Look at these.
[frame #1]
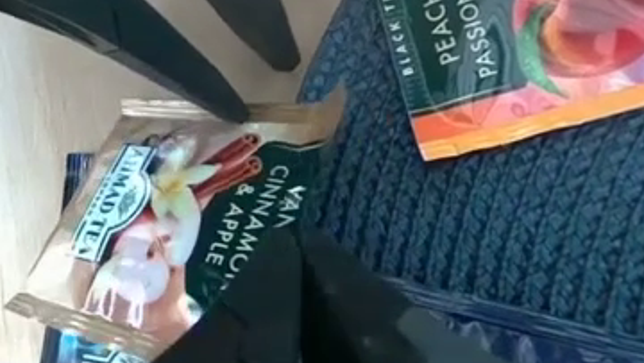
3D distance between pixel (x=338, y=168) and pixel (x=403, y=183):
15 mm
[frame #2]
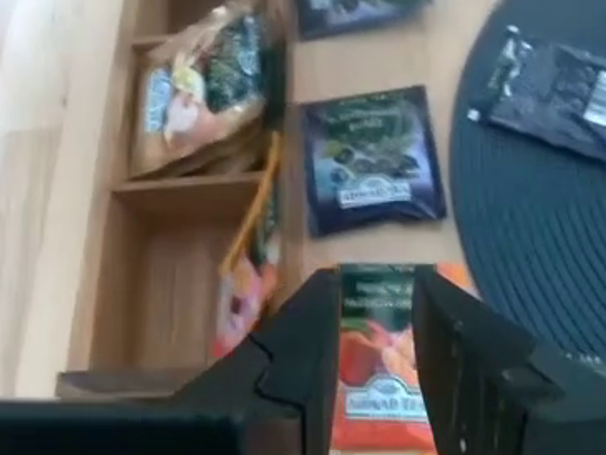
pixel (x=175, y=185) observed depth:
217 mm
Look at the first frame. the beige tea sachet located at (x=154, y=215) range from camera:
136 mm
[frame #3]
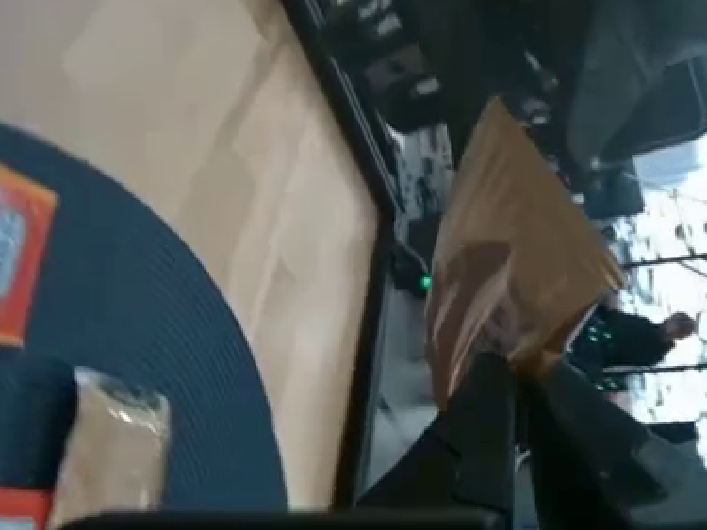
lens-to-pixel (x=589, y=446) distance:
65 mm
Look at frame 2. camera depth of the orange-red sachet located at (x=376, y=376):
217 mm
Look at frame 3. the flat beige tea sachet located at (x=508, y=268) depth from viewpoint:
105 mm
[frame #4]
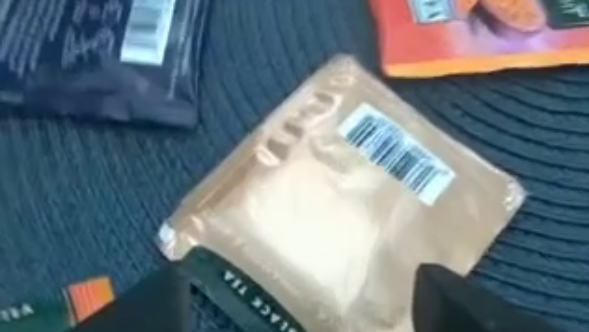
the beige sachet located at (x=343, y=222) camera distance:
155 mm
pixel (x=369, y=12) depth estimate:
189 mm
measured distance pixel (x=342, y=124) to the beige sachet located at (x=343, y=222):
29 mm
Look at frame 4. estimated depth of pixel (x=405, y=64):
178 mm
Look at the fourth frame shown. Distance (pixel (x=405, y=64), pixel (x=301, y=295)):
75 mm
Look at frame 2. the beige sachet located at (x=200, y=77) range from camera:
221 mm
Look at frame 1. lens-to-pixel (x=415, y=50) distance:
132 mm
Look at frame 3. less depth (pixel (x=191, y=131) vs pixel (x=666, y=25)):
Pixel (x=666, y=25)
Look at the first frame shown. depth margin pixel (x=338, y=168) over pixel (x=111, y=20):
22 mm
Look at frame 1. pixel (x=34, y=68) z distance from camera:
166 mm
